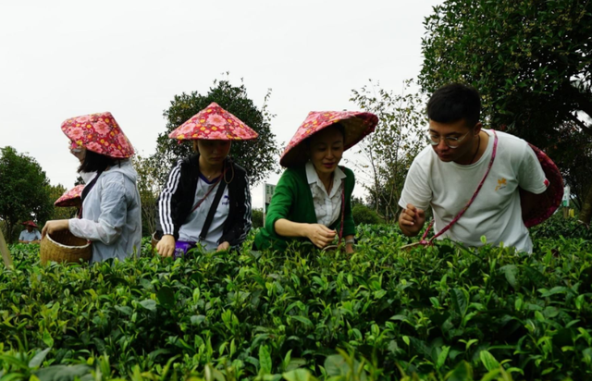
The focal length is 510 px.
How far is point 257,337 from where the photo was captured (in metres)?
1.61

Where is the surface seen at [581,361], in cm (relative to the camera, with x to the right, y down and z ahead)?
(75, 45, 134)

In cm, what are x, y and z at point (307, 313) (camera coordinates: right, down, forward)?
(4, 43, 179)

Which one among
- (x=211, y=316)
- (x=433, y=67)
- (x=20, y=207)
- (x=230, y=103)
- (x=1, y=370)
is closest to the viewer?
(x=1, y=370)

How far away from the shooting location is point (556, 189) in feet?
11.3

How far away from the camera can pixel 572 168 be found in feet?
74.9

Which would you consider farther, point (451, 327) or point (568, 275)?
point (568, 275)

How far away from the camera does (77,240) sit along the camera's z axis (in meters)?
4.30

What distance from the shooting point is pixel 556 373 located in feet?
4.52

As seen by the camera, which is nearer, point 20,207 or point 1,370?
point 1,370

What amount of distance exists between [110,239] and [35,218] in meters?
28.4

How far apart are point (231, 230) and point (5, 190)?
89.4 ft

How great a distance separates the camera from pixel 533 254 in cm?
260

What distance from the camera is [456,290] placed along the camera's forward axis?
172 cm

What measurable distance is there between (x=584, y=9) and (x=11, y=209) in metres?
28.3

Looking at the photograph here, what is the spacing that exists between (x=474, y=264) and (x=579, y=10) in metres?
6.17

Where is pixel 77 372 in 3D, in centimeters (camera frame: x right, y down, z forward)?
(-55, 46, 128)

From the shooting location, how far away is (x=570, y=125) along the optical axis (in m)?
18.3

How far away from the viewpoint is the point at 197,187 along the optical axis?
389cm

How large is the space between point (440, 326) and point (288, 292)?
69 cm

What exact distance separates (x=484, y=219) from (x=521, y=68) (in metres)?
4.93

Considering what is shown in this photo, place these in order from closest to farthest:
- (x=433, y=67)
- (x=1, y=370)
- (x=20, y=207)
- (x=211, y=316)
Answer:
1. (x=1, y=370)
2. (x=211, y=316)
3. (x=433, y=67)
4. (x=20, y=207)
